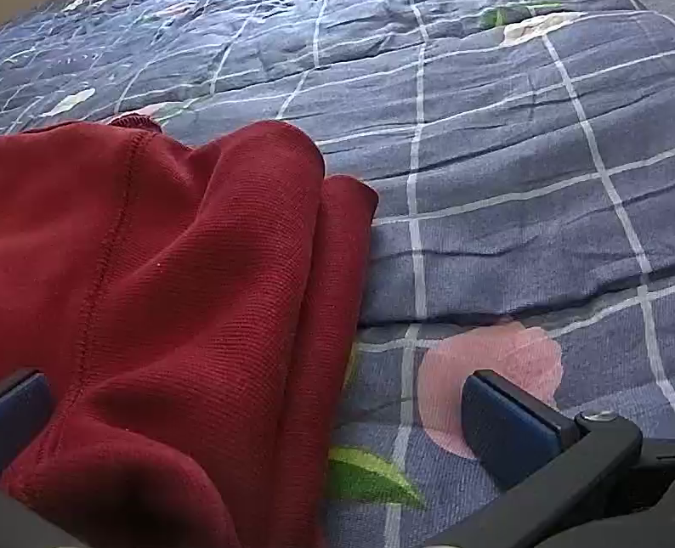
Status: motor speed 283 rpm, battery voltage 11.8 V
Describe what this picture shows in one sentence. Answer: A gripper's two jaws are open near a piece of dark red fabric lying on a blue bed cover with white grid lines and a floral print.
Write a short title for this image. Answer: Red Fabric on a Bed
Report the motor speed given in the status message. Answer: The motor speed is 283 rpm.
Find which of the surface at (296, 513) and the blue checked floral bed quilt at (589, 170) lies farther from the camera. Format: JSON Answer: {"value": "blue checked floral bed quilt at (589, 170)"}
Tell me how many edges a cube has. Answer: A cube has 12 edges.
Out of the surface at (670, 313) and the surface at (437, 261), which one is the farther away? Format: JSON Answer: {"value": "surface at (437, 261)"}
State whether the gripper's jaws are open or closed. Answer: Open
